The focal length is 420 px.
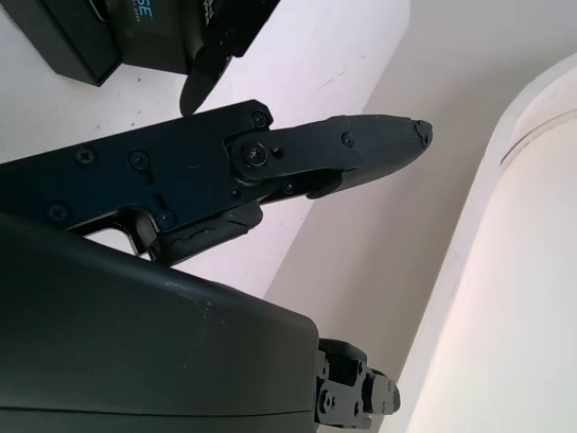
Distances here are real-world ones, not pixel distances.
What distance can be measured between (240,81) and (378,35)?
425 mm

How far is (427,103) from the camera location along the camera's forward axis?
3.424 ft

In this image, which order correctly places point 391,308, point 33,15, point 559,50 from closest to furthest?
point 33,15 < point 391,308 < point 559,50

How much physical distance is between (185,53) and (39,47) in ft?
0.252

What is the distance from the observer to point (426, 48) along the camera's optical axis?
1085 millimetres

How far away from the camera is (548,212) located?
0.880m

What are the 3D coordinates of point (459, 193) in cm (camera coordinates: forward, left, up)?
(95.7, -39.3, 5.2)

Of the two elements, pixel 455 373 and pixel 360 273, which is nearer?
pixel 455 373

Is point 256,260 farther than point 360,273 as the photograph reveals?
No

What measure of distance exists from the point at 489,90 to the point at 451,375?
69.0 centimetres

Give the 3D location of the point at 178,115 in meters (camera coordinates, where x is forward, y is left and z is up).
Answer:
(0.350, 0.092, 0.085)

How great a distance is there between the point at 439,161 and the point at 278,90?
24.87 inches

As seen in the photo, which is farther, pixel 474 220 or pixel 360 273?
pixel 360 273

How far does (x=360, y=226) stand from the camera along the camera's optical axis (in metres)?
0.952

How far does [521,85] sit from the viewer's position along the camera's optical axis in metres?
1.013

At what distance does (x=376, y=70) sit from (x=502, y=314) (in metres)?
0.522

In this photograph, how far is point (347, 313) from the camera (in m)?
0.869

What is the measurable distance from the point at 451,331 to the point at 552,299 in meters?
0.203

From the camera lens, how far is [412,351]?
63.1 centimetres

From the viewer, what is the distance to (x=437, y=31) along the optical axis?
1097 mm

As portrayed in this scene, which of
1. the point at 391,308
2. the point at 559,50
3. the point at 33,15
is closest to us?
the point at 33,15

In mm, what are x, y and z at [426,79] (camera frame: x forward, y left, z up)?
(1061, -353, 351)

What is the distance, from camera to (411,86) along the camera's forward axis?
105.8 cm
